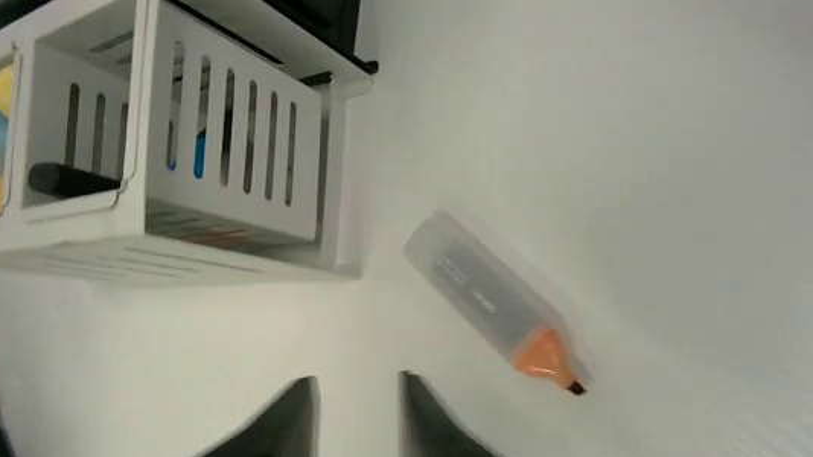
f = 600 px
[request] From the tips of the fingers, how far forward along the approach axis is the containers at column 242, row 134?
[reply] 13.4 centimetres
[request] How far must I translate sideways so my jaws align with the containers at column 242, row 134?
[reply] 5.0 centimetres left
